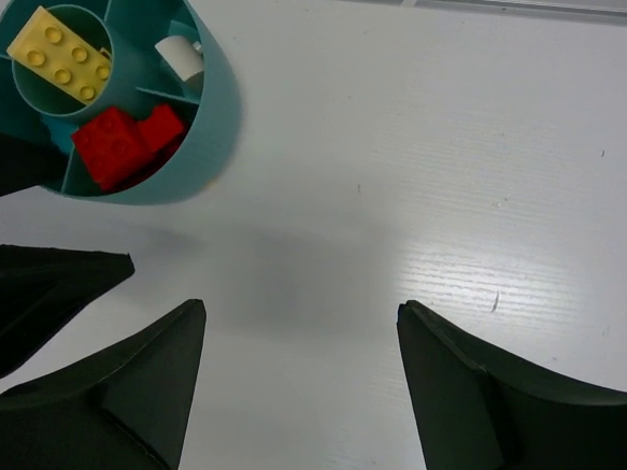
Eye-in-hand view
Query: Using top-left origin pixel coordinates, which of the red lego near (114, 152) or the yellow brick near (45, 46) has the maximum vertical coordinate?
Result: the red lego
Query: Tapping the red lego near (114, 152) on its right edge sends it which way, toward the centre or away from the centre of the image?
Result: away from the centre
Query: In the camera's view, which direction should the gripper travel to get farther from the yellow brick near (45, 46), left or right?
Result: right
